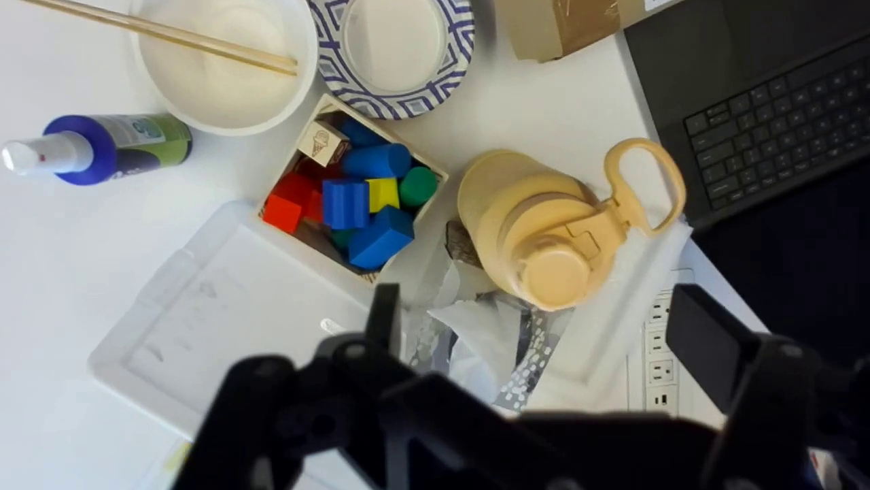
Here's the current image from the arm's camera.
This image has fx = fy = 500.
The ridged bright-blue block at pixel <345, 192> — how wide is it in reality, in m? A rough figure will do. 0.04 m
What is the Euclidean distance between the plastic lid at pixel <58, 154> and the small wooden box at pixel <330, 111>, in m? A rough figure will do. 0.21 m
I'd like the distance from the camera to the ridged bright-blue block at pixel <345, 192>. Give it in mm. 445 mm
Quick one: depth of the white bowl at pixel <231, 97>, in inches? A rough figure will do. 19 in
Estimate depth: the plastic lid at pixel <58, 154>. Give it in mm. 331 mm
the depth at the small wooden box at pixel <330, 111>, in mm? 456 mm
